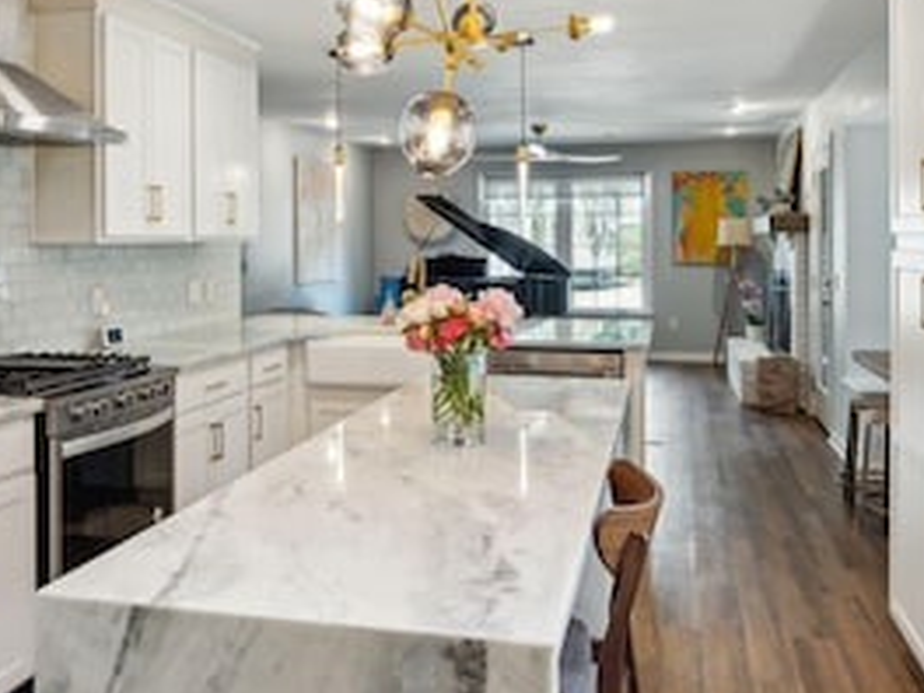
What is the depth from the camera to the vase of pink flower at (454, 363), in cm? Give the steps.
Edge pixels: (458, 289), (459, 446)
True span across the line of sight: about 36.3 cm
Span in the image = sqrt((459 - 458)^2 + (446 - 289)^2) = 157 px
Focal length: about 1040 px
Distance from the camera = focal length * true span / span in the image = 1040 * 36.3 / 157 = 240.5 cm
